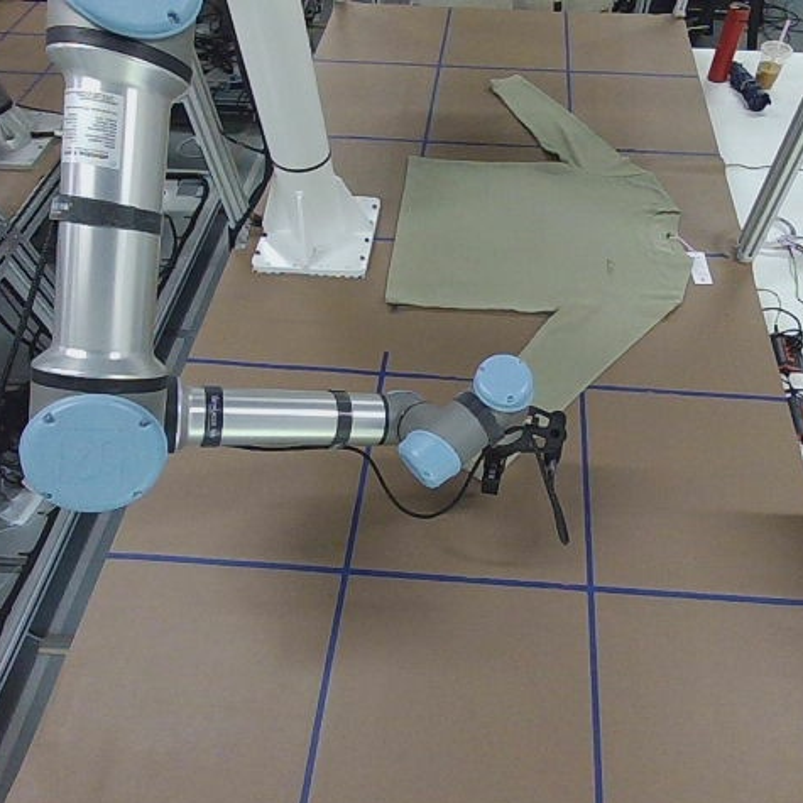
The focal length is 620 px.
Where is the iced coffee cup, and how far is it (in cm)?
(775, 54), 200.7 cm
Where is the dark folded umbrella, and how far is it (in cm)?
(741, 78), 204.1 cm
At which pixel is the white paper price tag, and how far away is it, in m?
(700, 271), 1.422 m
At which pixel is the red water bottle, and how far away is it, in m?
(732, 31), 1.945 m
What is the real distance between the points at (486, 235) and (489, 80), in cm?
70.3
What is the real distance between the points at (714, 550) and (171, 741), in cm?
87.7
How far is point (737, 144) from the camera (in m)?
1.883
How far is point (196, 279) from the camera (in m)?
2.553
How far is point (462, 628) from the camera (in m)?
0.971
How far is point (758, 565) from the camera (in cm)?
102.9
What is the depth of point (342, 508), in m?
1.086
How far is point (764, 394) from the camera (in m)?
1.227
